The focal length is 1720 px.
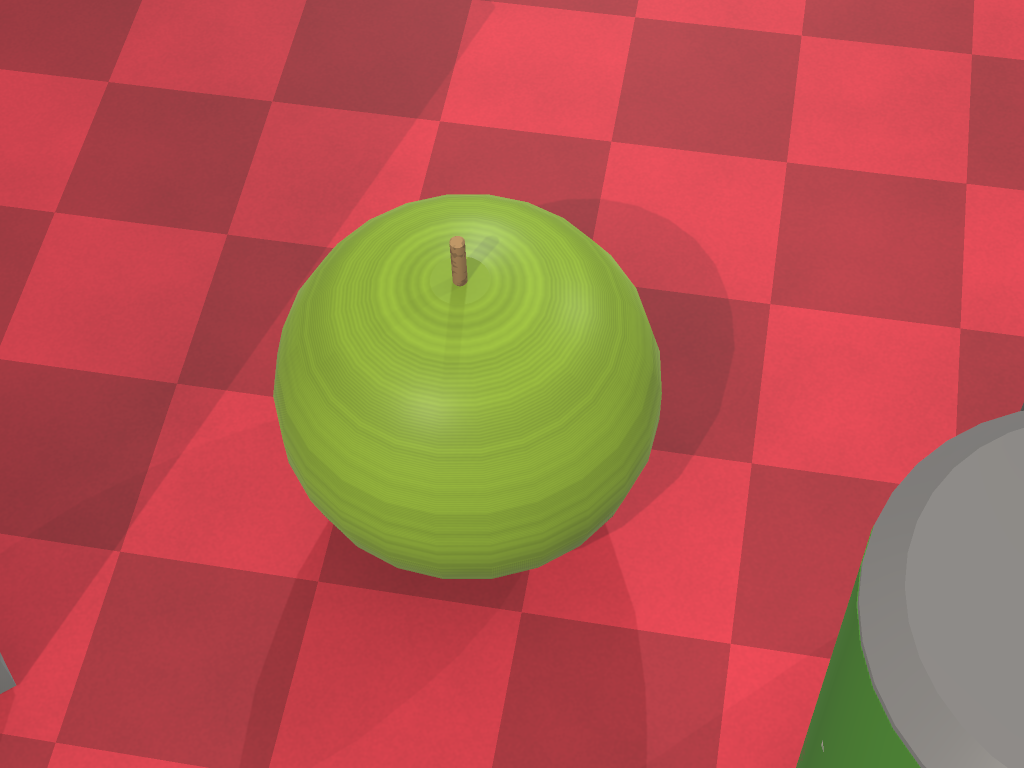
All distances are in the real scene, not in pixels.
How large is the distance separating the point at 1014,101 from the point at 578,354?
15.8 centimetres

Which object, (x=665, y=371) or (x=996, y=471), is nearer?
(x=996, y=471)

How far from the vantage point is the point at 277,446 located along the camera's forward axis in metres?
0.342

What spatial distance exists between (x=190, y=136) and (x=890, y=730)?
0.258 metres

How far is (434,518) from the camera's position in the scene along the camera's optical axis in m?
0.284

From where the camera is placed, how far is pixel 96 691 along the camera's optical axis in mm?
314

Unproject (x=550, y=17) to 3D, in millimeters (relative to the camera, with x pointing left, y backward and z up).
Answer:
(-9, -405, 86)

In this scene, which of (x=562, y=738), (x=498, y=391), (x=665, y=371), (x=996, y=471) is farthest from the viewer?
(x=665, y=371)

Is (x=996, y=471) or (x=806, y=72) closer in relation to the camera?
(x=996, y=471)

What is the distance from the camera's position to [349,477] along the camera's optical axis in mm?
285

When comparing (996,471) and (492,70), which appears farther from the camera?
(492,70)

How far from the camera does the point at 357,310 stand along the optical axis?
0.935 ft

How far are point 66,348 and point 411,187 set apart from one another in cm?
8.2

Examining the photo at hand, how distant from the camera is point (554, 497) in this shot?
0.285 meters

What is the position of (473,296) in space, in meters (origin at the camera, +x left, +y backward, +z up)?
(0.006, -0.282, 0.014)

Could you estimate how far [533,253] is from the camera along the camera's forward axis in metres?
0.288

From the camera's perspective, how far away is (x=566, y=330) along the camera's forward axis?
283 mm

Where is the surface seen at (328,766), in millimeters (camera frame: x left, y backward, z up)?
(32, -305, -68)

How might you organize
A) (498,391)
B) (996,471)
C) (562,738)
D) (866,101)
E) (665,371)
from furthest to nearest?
1. (866,101)
2. (665,371)
3. (562,738)
4. (498,391)
5. (996,471)

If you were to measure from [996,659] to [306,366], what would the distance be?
0.486 feet

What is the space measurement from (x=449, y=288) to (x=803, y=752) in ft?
0.330

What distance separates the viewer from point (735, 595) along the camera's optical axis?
1.055 ft

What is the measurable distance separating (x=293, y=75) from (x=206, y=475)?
107mm
